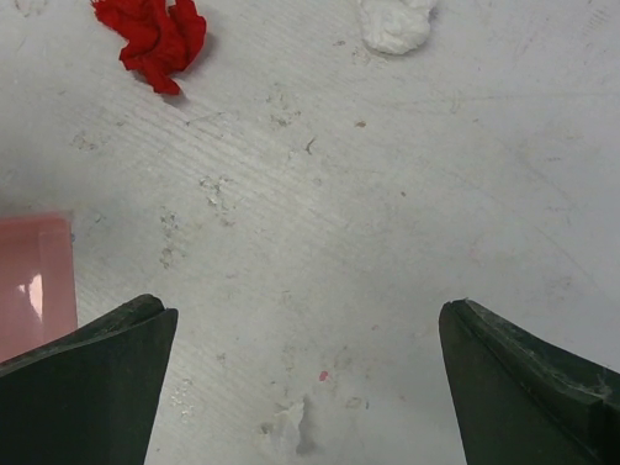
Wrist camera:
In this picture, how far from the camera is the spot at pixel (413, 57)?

approx. 28.6 cm

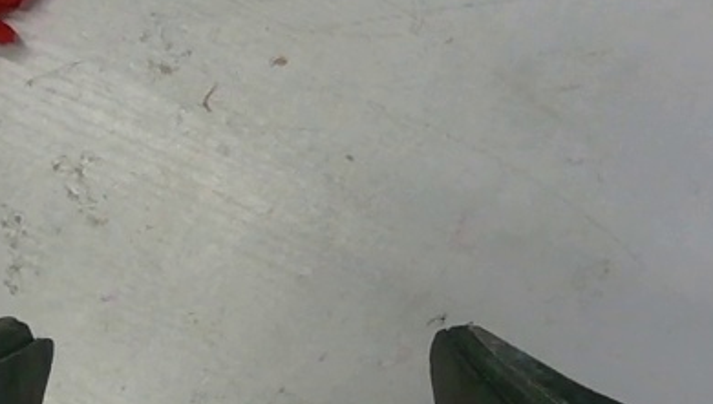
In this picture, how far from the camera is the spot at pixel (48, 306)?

approx. 26.9 cm

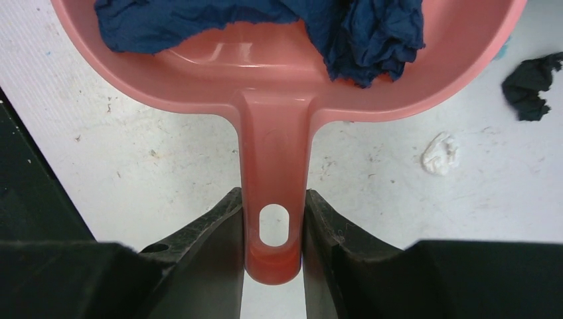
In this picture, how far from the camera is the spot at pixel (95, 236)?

approx. 31.0 cm

